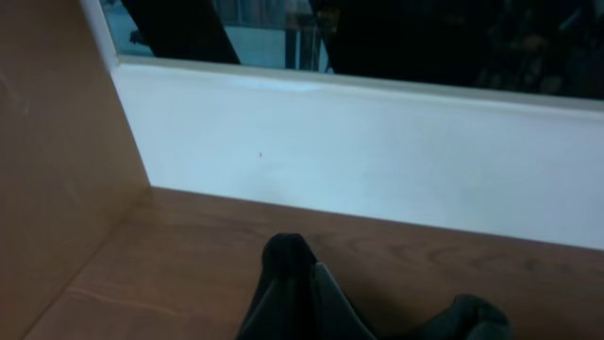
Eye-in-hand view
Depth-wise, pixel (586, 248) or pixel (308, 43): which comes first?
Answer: pixel (308, 43)
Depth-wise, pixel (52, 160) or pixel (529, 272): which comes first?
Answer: pixel (52, 160)
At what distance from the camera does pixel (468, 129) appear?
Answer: 66.8cm
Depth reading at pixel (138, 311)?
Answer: 63.3cm
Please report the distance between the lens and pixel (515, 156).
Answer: 68.7cm
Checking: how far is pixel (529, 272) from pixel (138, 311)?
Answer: 90.3cm
